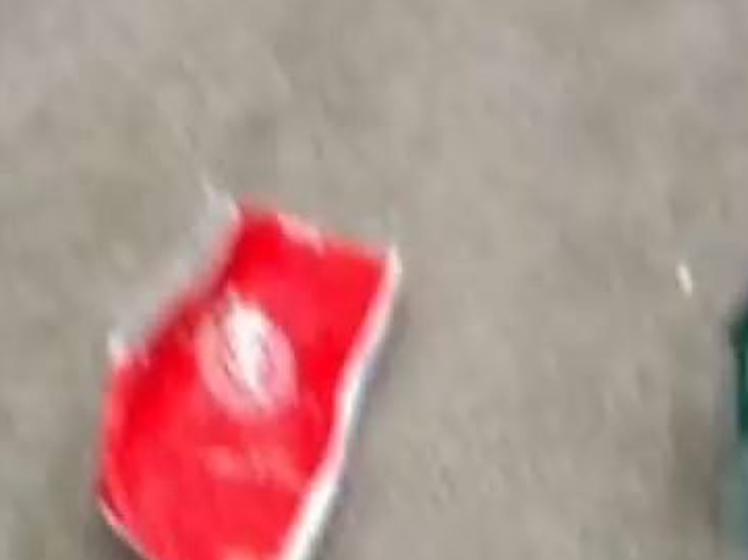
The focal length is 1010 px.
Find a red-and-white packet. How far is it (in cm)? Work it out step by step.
Pixel: (233, 399)
Edges: (105, 388), (342, 464)
Span in pixels = √((342 - 105)² + (464 - 388)²) = 249 px
Real span ≈ 9.5 cm
Distance = focal length · real span / span in pixels = 1010 · 9.5 / 249 = 38.5 cm
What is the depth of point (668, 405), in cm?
42.4
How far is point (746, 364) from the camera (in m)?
0.374
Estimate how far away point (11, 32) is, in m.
0.647
